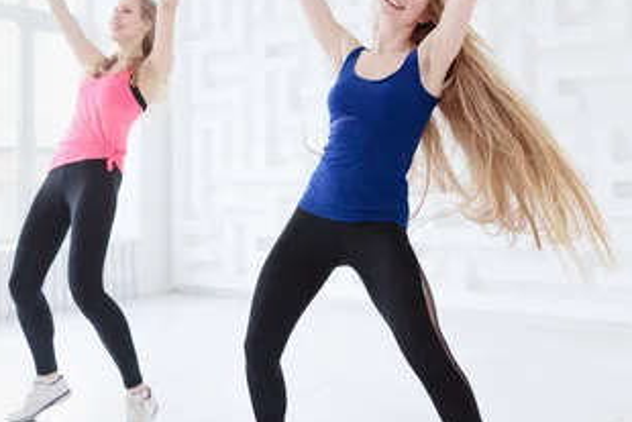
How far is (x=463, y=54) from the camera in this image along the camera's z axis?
1.75 meters

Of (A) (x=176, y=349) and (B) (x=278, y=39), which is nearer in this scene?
(A) (x=176, y=349)

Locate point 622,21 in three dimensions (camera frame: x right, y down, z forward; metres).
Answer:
(1.23, -0.77, 3.65)

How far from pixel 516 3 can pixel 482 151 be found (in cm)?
224

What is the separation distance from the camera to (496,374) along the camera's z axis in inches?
118

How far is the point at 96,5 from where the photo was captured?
16.1 ft

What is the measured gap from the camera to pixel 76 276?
209 cm

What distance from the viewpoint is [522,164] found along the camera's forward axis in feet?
5.98

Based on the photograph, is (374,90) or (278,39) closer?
(374,90)

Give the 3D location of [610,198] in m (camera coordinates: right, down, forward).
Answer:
(1.19, -0.05, 3.68)

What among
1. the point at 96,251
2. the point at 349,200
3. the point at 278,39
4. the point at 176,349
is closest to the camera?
the point at 349,200

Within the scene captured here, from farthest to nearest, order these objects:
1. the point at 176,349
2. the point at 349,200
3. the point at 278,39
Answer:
the point at 278,39 → the point at 176,349 → the point at 349,200

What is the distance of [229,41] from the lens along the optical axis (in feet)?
15.2

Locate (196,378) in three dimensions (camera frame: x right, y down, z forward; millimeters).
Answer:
(-399, 557, 2850)

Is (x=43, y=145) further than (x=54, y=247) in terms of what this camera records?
Yes

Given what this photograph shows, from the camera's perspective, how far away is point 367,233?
5.33 feet

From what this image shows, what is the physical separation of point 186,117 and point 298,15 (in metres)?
0.92

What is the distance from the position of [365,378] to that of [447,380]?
4.47 feet

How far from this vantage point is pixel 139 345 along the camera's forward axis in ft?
11.1

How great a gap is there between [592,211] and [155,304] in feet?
9.56

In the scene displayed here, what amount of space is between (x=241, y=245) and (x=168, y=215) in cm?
57

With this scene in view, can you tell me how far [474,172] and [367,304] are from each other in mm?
2489

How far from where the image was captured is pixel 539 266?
12.6ft
